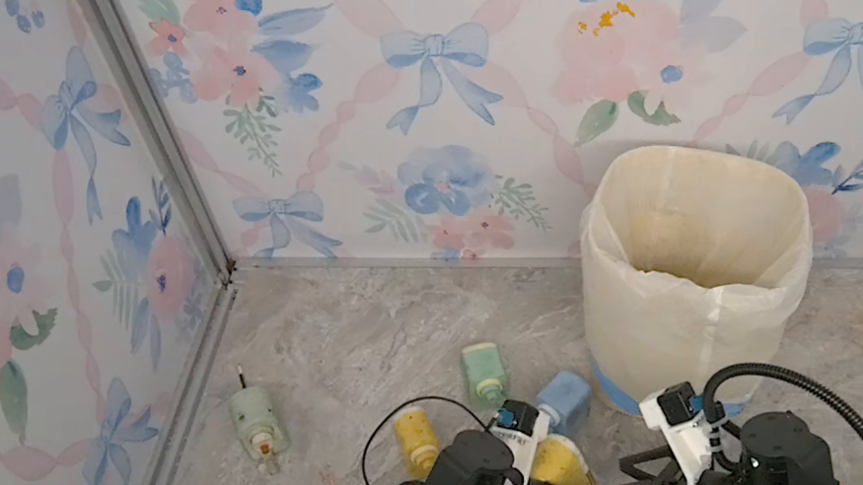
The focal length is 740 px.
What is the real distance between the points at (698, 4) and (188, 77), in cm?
68.6
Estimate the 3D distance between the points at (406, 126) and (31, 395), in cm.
58.4
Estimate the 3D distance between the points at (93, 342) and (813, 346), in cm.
99.6
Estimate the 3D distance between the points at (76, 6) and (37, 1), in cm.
7.1
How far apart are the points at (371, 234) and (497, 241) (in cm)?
20.9
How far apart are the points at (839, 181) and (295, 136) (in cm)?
83.1
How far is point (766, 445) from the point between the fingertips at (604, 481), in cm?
20.2
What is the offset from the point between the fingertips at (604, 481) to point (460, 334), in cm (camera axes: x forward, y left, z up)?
37.7, 18.6, 15.5
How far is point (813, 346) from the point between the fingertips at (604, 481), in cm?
52.5
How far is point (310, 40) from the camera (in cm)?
96.7
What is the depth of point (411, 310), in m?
1.17
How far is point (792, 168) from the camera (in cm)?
112.3
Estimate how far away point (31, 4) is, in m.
0.80
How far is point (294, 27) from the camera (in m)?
0.95
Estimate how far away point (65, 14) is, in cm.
86.8
